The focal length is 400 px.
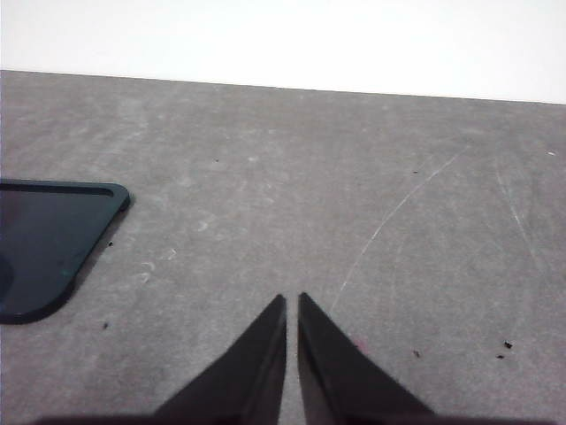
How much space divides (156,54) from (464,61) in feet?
1.711

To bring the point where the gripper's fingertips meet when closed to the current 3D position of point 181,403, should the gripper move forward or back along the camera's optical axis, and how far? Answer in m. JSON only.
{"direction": "back", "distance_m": 0.054}

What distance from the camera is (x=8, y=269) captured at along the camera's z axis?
287 mm

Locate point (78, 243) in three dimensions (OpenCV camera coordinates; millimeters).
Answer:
(-168, 25, 318)

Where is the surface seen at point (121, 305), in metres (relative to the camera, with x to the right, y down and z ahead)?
(-0.115, 0.064, 0.274)

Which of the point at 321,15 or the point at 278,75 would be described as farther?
the point at 278,75

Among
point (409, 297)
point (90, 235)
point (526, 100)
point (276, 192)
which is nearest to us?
point (409, 297)

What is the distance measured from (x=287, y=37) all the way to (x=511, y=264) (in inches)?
19.90

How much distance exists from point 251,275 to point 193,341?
0.069 meters

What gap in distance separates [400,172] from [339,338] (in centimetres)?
39.3

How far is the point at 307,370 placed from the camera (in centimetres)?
10.0

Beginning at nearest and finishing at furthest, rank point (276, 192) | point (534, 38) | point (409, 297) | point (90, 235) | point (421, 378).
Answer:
point (421, 378) < point (409, 297) < point (90, 235) < point (276, 192) < point (534, 38)

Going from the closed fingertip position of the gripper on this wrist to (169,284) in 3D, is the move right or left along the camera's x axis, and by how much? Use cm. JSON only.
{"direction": "left", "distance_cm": 9.0}

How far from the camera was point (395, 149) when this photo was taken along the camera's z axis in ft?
1.689

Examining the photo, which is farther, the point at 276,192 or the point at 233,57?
the point at 233,57

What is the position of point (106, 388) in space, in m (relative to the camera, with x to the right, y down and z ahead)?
(-0.102, 0.099, 0.223)

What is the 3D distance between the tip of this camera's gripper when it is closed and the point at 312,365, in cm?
3.4

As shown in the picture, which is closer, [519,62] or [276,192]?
[276,192]

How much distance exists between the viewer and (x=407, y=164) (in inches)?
18.86

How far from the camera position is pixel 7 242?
0.313m

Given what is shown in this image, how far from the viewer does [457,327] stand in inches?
10.79

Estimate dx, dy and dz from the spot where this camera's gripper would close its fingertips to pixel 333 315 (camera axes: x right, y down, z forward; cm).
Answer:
(2.9, 4.2, 15.2)

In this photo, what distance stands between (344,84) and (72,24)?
471 mm

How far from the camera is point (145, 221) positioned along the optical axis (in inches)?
13.96

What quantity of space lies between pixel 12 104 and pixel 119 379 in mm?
518

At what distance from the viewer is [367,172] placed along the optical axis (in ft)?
1.496

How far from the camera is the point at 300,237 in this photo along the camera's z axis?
0.348 metres
